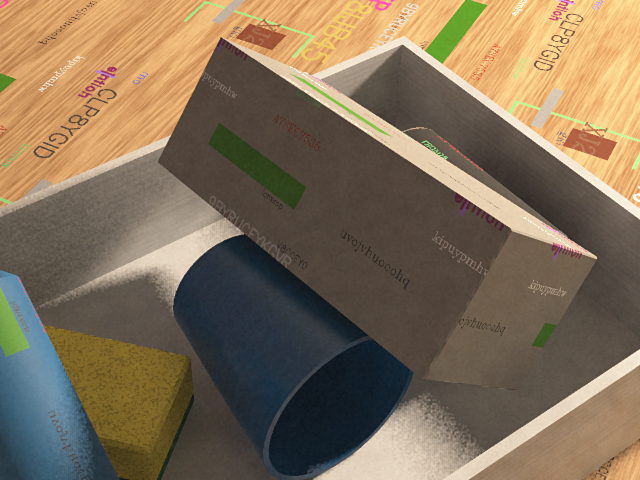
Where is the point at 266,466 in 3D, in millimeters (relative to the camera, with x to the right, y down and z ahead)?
(-24, 102, 522)

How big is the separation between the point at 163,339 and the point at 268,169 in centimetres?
12.7

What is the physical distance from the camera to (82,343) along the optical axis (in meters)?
0.571

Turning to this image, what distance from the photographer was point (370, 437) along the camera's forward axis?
0.570 m

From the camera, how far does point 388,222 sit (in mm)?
499

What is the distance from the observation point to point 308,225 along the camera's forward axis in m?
0.527

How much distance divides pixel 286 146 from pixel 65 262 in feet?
0.520

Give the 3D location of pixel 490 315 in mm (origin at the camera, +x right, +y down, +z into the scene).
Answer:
(71, 32, 485)

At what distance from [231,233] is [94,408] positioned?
0.552 ft

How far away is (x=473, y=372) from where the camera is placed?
19.68 inches

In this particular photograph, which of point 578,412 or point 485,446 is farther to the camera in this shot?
point 485,446

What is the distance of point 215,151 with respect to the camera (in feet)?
1.876

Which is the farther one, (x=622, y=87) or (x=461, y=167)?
(x=622, y=87)

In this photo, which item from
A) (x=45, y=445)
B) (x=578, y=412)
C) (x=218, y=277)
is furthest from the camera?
(x=218, y=277)

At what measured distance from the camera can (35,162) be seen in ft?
2.376

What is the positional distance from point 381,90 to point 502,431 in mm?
234

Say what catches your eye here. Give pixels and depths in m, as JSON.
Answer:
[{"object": "box", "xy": [375, 221], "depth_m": 0.504}]

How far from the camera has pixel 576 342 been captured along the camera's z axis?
24.61 inches
